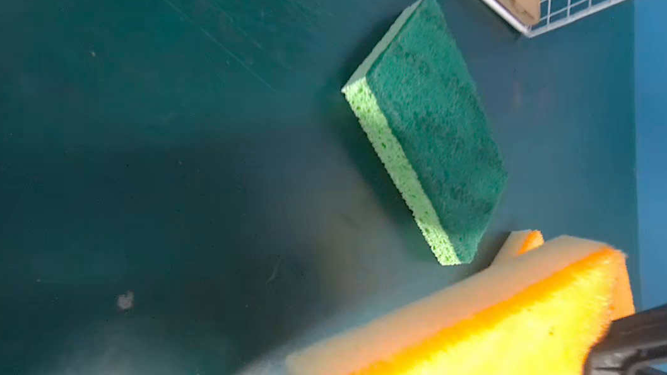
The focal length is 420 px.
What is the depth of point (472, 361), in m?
0.112
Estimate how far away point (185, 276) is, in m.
0.150
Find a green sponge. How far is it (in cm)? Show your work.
Position in the image: (412, 93)
Endpoints: (384, 35), (479, 239)
Size in the image = sqrt((479 - 384)**2 + (239 - 35)**2) = 225 px
Actual size ~ 11.6 cm
Distance from the camera = focal length * actual size / size in the image = 420 * 11.6 / 225 = 21.7 cm
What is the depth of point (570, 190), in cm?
37.4
